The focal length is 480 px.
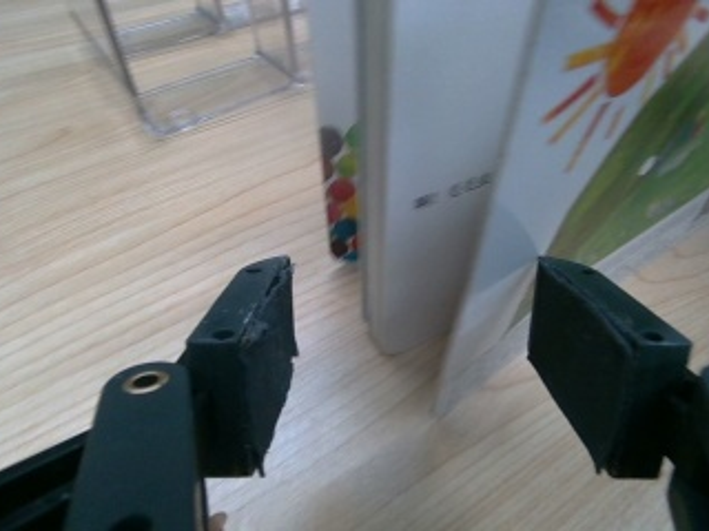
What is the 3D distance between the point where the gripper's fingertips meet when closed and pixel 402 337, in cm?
3.5

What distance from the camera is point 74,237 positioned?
19.1 cm

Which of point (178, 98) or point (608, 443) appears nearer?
point (608, 443)

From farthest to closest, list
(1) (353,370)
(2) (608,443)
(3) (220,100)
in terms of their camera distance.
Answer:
(3) (220,100), (1) (353,370), (2) (608,443)

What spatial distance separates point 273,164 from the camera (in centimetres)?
22.1

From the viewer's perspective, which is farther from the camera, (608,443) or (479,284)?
(479,284)

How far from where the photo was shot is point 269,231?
19.1 cm

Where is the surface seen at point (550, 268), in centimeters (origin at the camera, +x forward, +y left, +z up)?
(8.9, -3.7, -0.1)

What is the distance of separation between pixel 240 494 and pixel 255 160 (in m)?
0.15

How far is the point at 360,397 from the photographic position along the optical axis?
142 mm

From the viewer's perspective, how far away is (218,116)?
0.818 ft

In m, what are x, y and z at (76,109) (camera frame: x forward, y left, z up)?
(0.258, 0.148, 0.083)

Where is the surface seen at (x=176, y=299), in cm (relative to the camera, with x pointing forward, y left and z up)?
(16.9, 6.2, -1.2)

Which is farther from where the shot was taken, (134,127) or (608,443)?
(134,127)

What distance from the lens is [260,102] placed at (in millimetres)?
258

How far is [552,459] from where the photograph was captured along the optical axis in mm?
128

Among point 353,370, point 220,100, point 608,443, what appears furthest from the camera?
point 220,100

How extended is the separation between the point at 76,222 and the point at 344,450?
5.73 inches

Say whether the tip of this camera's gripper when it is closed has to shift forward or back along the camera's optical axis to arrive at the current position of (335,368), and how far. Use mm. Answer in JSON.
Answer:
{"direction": "forward", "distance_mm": 36}

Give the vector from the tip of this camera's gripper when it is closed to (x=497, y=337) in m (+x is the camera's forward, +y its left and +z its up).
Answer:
(0.013, -0.025, -0.011)

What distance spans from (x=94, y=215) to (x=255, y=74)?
0.415 feet

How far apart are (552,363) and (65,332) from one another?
15.1 cm

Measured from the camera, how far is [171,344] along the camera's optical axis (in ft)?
0.51

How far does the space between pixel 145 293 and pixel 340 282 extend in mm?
69

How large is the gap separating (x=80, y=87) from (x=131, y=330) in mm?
186

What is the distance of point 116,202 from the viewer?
20.5 centimetres

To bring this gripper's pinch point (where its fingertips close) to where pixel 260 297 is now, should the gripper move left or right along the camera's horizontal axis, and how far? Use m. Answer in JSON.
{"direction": "left", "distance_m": 0.028}
